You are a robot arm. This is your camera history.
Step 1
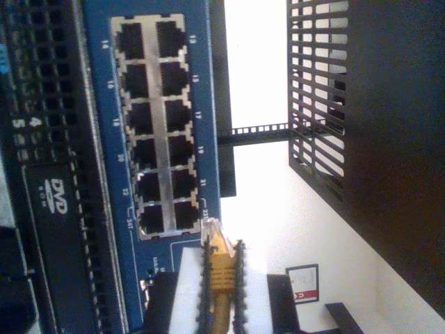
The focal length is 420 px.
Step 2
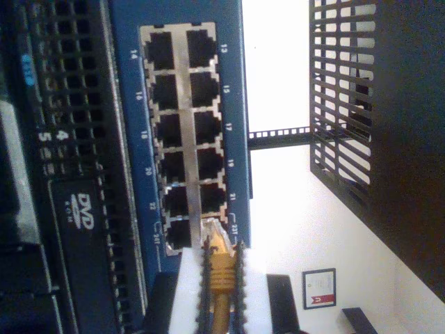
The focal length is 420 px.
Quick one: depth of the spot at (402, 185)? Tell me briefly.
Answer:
About 35.2 centimeters.
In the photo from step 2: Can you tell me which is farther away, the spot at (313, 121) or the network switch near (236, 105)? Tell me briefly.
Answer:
My answer is the spot at (313, 121).
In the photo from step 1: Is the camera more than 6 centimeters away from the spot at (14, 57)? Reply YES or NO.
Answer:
YES
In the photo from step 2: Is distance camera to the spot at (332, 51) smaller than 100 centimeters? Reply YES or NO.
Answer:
YES
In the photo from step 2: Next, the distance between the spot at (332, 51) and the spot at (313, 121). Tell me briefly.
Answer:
Somewhere around 10.2 centimeters.
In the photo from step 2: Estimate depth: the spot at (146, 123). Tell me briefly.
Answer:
Somewhere near 15.4 centimeters.
